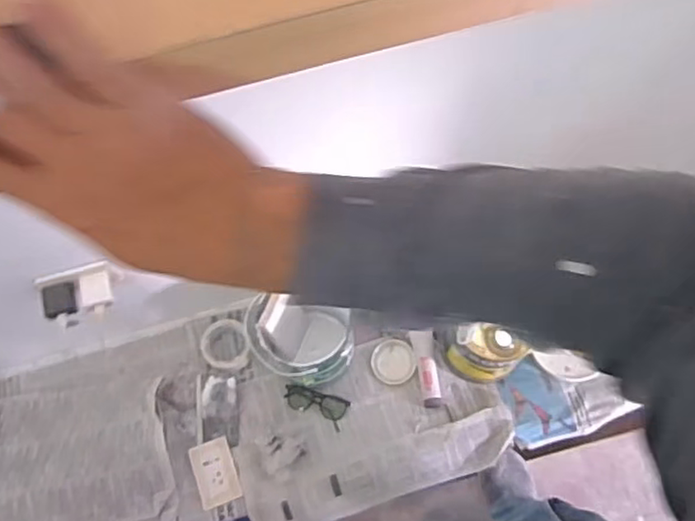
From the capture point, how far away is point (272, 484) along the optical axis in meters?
1.280

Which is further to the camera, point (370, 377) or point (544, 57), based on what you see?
point (370, 377)

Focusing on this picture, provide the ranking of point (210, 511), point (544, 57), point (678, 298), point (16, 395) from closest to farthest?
point (678, 298) < point (544, 57) < point (210, 511) < point (16, 395)

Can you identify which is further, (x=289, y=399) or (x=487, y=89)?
(x=289, y=399)

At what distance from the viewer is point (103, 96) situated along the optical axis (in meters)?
0.282

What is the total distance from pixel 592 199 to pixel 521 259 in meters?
0.043

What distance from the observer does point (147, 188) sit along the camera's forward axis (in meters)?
0.290

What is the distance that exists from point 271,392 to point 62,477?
424 mm

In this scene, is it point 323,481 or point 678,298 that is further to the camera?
point 323,481

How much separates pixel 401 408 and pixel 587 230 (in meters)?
1.061

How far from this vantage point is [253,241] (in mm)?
305

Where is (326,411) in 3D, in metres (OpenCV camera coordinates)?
(-0.044, 0.310, 1.307)

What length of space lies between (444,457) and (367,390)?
0.677 ft

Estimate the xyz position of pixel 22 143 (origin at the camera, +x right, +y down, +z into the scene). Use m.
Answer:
(-0.144, -0.052, 0.286)

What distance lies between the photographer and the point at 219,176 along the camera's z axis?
0.978ft

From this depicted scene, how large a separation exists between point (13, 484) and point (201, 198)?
3.849 ft

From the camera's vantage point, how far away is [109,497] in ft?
4.060

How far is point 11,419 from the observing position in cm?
130.3

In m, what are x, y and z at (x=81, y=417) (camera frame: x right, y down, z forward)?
(-0.535, 0.316, 1.294)

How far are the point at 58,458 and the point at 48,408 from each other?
126 millimetres

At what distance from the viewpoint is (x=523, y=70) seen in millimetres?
873

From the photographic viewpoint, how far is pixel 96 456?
123.8 centimetres

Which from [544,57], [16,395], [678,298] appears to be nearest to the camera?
[678,298]
